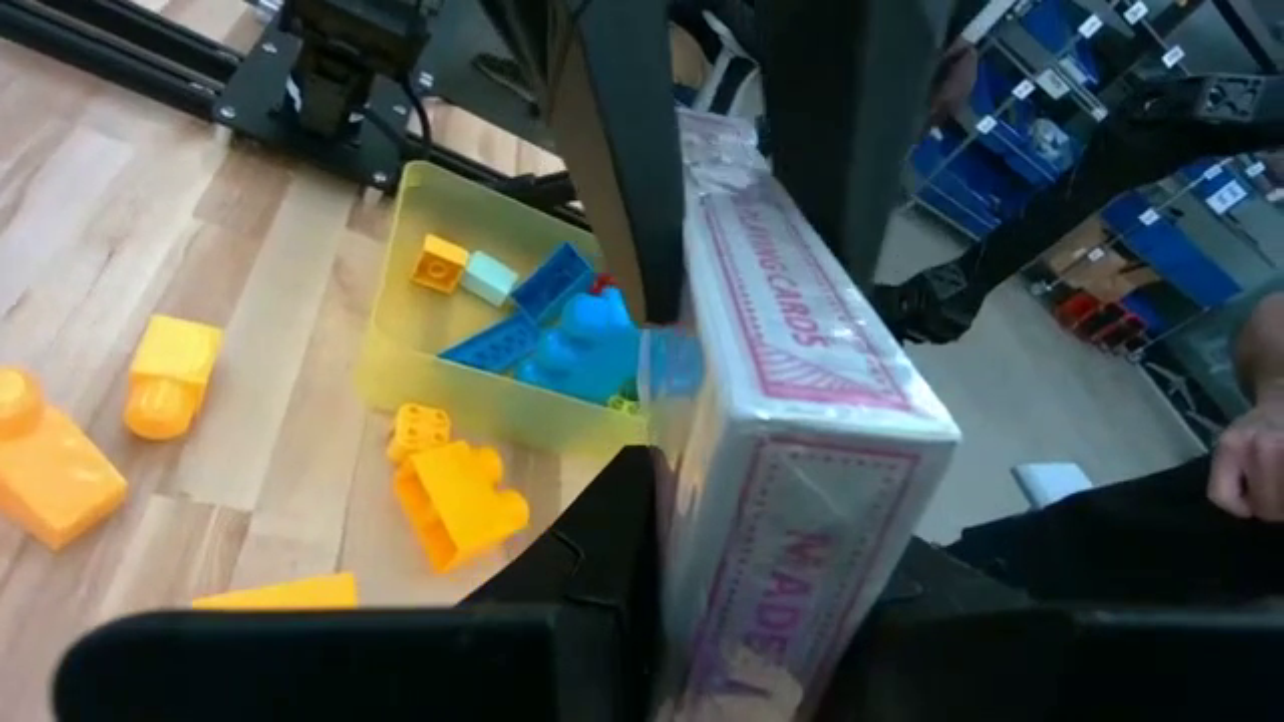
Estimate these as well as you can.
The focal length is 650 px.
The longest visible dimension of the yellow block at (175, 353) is 0.060 metres.
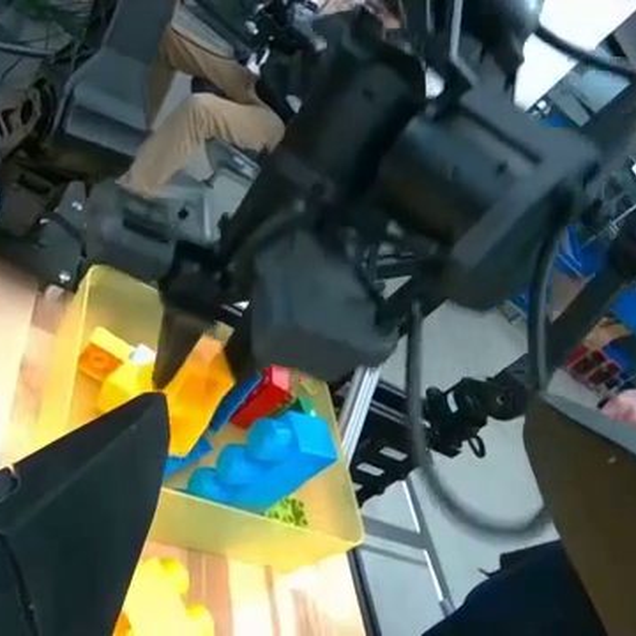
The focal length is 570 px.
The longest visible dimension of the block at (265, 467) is 0.092 metres.
